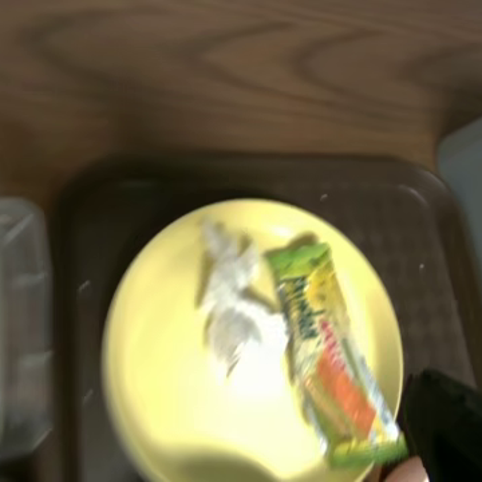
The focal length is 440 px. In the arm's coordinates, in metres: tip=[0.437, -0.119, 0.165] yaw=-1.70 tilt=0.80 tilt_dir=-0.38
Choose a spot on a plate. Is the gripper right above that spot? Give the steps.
Plate: at (208, 429)
Spot straight below the gripper: (125, 386)
Offset right in the image ≈ 0.050 m
Offset up in the image ≈ -0.024 m
Image right, in the arm's axes = (cos(yaw), sin(yaw)) = (cos(-1.70), sin(-1.70)) = (-0.129, -0.992)
Image up, in the arm's axes = (-sin(yaw), cos(yaw)) = (0.992, -0.129)
Move = offset right × image right + offset up × image up = 0.050 × (-0.129, -0.992) + (-0.024) × (0.992, -0.129) = (-0.030, -0.047) m
New position = tip + move = (0.437, -0.119) + (-0.030, -0.047) = (0.407, -0.166) m
Length of the move = √((-0.030)² + (-0.047)²) = 0.056 m
Lined up (within 0.02 m)? 0.056 ≥ 0.02, so no
